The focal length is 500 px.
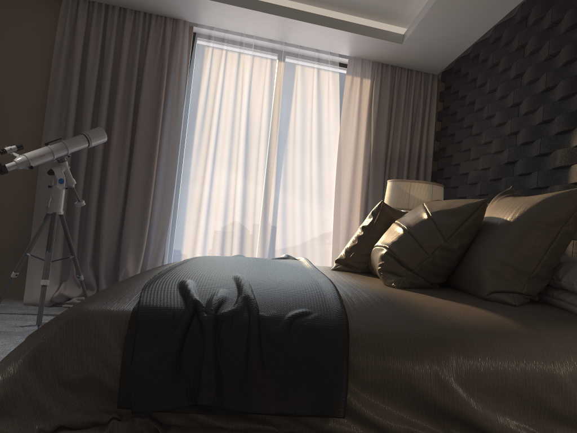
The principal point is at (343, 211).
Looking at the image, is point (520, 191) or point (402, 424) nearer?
point (402, 424)

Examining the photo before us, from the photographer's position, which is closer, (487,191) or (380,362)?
(380,362)

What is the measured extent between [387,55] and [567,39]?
2.08m

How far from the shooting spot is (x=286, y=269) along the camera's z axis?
2130 mm

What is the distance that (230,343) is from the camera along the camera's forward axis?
1267mm

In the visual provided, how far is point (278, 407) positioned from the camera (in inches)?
48.6

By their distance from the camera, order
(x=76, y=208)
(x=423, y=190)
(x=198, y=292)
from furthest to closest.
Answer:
(x=76, y=208) → (x=423, y=190) → (x=198, y=292)

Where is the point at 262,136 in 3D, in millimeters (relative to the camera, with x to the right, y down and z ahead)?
(-751, -702, 4614)

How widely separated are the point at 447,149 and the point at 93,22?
321 centimetres

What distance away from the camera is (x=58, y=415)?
115 cm

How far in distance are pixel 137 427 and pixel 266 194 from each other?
135 inches

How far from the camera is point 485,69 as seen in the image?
3968 mm

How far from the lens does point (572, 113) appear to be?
106 inches

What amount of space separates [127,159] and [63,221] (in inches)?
32.3

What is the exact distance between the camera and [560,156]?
2727 mm

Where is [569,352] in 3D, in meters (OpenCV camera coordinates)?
(0.66, 0.41, 1.45)

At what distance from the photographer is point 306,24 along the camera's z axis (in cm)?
414

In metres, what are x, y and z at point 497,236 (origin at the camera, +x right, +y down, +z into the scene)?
(0.60, 0.10, 1.92)

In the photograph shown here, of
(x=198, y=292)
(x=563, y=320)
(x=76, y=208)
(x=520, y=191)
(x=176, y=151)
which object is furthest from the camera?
(x=176, y=151)

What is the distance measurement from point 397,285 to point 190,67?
326cm

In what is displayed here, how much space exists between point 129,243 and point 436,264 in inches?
114

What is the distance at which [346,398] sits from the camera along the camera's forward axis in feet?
4.14

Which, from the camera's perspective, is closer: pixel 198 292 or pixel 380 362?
pixel 380 362
